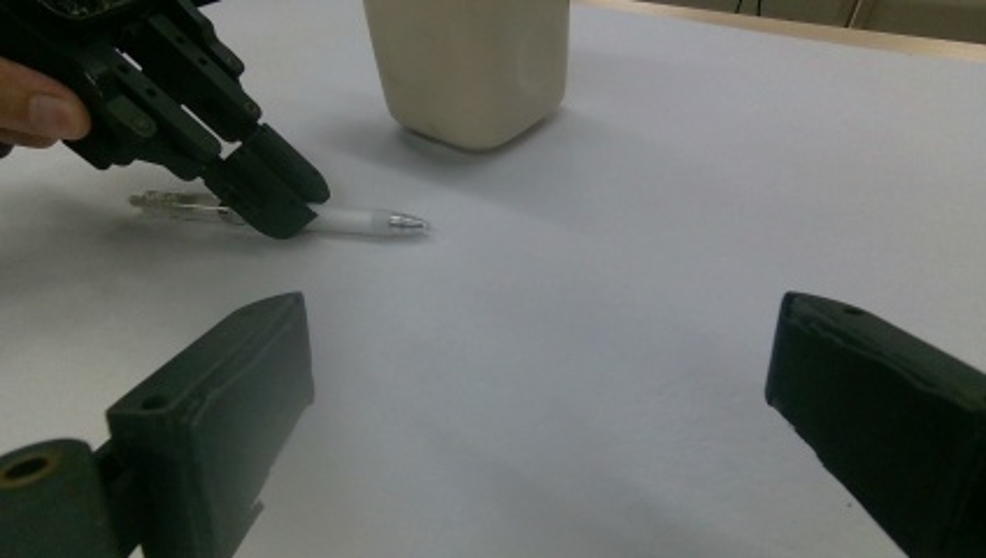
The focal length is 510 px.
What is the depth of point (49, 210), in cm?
24.9
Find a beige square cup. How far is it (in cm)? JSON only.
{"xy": [470, 52], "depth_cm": 21.6}
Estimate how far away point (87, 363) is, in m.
0.175
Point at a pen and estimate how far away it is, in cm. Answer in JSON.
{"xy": [187, 205], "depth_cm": 22.9}
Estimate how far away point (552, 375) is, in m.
0.158
